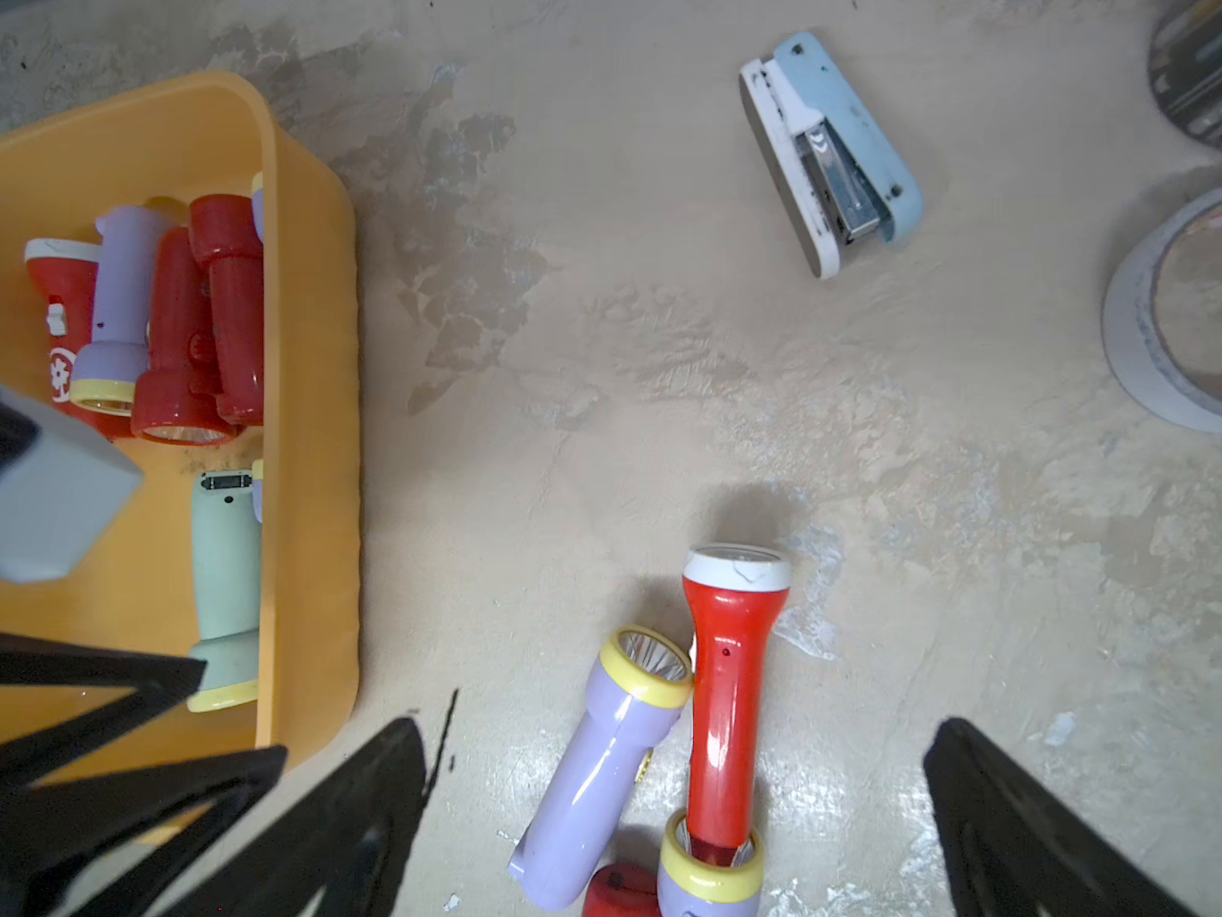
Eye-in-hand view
Which would a vertical shutter slit moving right-to-left across the frame expose last, the lilac flashlight at pixel (638, 688) or the pale blue stapler?
a) the lilac flashlight
b) the pale blue stapler
a
Which sits closer to the frame's left border: the pale blue stapler or the red flashlight at pixel (226, 240)?
a) the pale blue stapler
b) the red flashlight
b
If the red flashlight at pixel (226, 240) tows the lilac flashlight at pixel (638, 688) behind it, which way is the pair heading in the image, right or left?
a) left
b) right
a
If the image is read out row by row starting from the top, is the lilac flashlight at pixel (638, 688) reached before the pale blue stapler?
a) no
b) yes
a
Sorting the lilac flashlight at pixel (638, 688) and the pale blue stapler by pixel row counted from the top, smallest first, which ends up first in the list: the lilac flashlight at pixel (638, 688) or the pale blue stapler?
a) the lilac flashlight
b) the pale blue stapler
b
